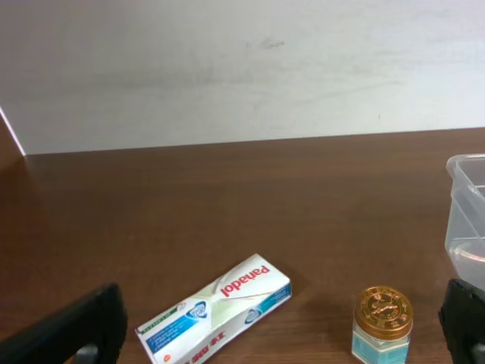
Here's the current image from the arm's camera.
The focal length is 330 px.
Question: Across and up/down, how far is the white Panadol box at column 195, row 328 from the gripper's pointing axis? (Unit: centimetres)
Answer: left 6.9 cm; down 13.5 cm

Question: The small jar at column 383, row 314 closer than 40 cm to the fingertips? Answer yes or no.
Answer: yes

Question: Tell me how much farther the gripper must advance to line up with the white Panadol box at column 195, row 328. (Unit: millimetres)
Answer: 103 mm

